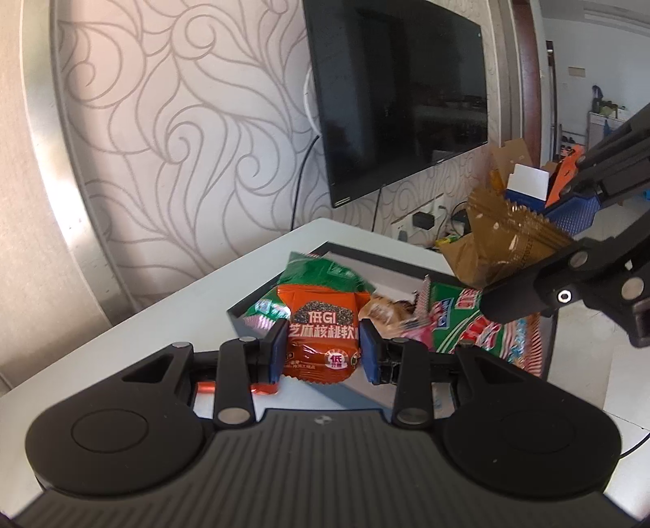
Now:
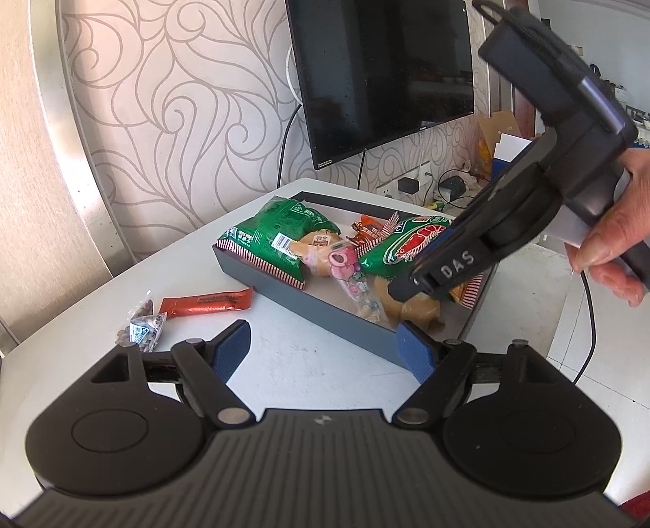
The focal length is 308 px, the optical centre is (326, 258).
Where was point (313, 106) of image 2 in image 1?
[331, 137]
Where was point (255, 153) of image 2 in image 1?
[267, 188]
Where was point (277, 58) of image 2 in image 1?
[293, 82]
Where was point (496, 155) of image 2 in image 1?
[509, 186]
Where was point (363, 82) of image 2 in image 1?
[383, 111]
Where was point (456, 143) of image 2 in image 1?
[468, 174]
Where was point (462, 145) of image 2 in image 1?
[474, 175]
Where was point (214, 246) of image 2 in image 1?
[229, 312]
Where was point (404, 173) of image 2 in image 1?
[418, 207]
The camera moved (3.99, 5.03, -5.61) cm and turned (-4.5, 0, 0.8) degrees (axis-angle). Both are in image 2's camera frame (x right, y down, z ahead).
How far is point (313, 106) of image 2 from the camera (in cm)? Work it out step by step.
Match in image 1: (331, 137)
Lens distortion: too large to triangulate
Depth by eye: about 67.3 cm
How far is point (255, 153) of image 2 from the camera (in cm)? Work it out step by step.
Match in image 1: (267, 188)
Lens distortion: too large to triangulate
Depth by eye: about 71.0 cm
